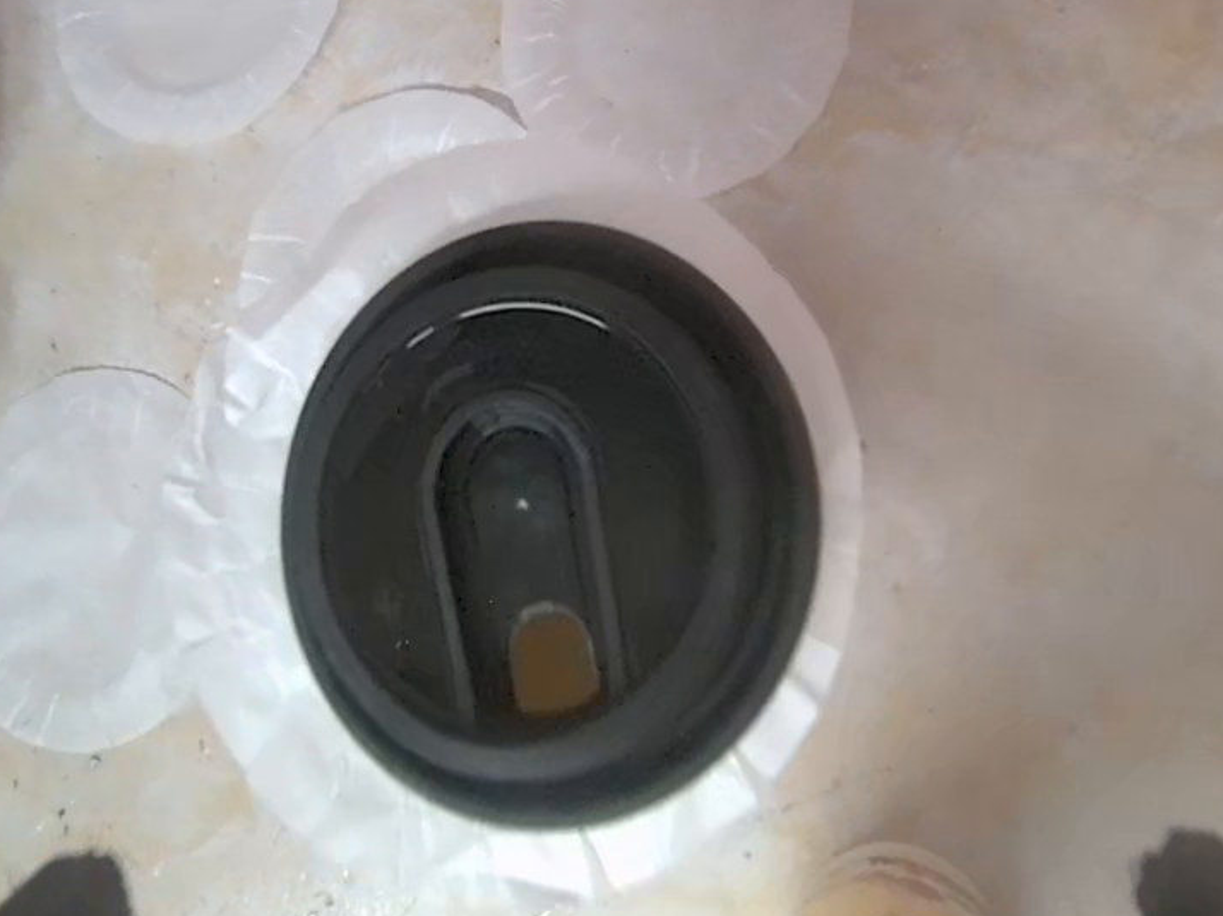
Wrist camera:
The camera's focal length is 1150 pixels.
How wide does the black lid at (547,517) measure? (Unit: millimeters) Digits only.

83

